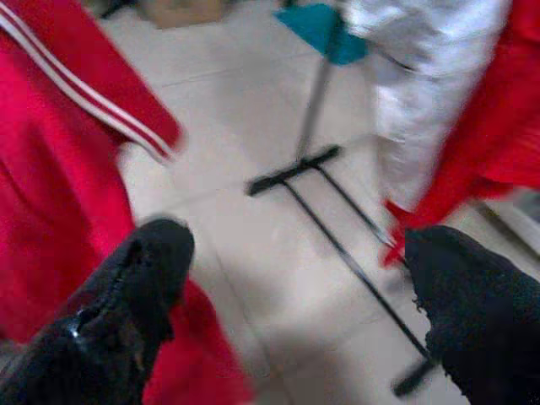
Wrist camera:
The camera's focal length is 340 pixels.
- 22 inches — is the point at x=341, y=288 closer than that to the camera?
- No.
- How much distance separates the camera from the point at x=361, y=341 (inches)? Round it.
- 33 inches.
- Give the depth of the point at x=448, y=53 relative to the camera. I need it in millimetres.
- 437 millimetres.
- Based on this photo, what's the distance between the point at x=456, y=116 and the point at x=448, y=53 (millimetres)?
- 118 millimetres.
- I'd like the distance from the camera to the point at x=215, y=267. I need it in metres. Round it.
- 0.89 metres.
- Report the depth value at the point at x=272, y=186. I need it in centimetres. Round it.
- 106 centimetres.
